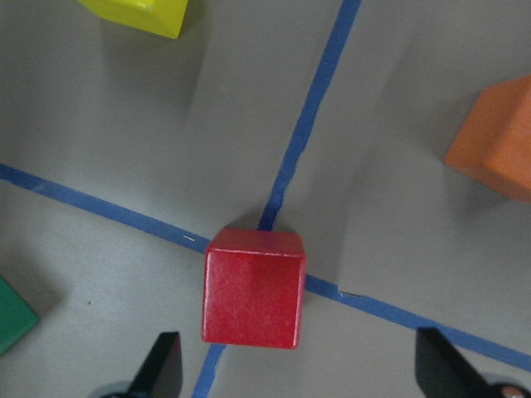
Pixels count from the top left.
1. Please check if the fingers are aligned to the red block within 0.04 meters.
yes
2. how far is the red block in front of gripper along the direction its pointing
about 0.029 meters
